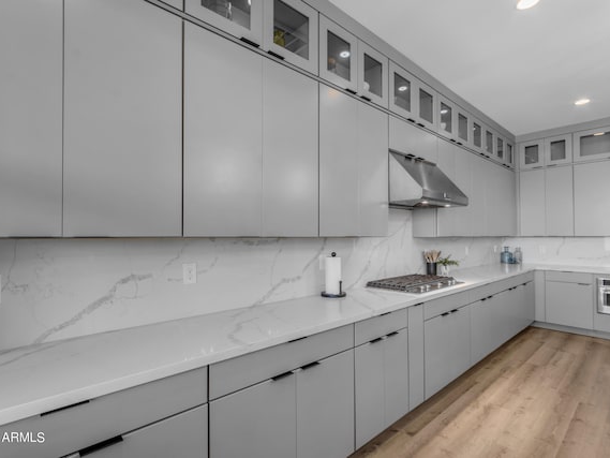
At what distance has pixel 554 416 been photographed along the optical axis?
8.02 feet

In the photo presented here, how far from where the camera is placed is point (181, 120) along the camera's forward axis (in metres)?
1.52

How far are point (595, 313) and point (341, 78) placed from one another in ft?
14.3

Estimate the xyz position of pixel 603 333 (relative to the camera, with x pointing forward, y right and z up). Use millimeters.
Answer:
(4162, 3703, -1291)

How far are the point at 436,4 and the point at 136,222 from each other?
220 cm

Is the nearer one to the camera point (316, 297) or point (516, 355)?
point (316, 297)

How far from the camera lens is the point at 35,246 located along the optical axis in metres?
1.44

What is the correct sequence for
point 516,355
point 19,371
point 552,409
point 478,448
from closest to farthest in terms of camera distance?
point 19,371
point 478,448
point 552,409
point 516,355

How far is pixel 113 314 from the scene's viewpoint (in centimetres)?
161

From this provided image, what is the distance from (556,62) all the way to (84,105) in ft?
11.5

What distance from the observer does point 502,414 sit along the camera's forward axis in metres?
2.48

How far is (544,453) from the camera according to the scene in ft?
6.75

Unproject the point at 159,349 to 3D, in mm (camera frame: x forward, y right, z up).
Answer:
(1365, -580, -478)

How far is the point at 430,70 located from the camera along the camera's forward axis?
3.01m

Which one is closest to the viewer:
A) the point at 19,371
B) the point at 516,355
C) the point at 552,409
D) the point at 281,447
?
the point at 19,371

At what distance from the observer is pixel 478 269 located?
4306 millimetres

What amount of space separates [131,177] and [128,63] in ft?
1.49

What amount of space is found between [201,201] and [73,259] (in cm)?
60

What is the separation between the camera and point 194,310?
188 cm

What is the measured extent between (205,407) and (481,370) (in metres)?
2.95

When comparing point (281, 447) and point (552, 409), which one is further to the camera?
point (552, 409)

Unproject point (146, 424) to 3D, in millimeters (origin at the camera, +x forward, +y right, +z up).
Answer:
(1153, -533, -656)

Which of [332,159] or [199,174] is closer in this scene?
[199,174]
